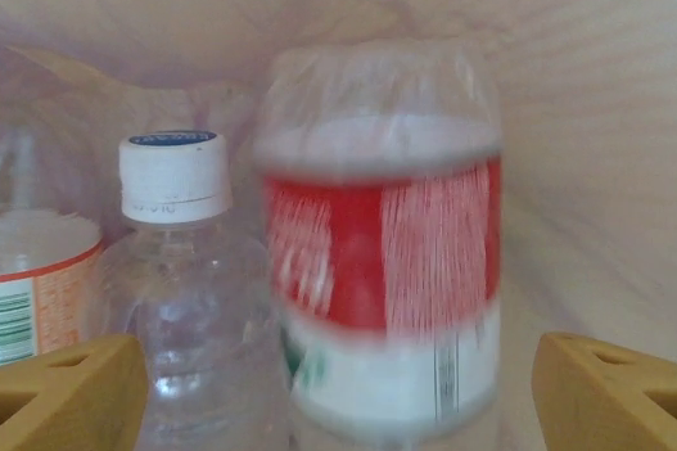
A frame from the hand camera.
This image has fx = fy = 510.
How far is the white cap at (175, 183) from my fingertips? [cm] 6.8
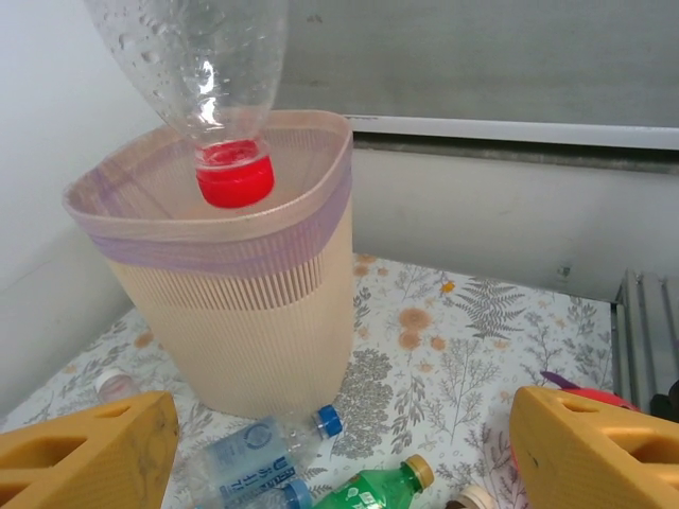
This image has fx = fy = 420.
How far is the bin at (227, 309) from my fingertips? [cm] 29.0
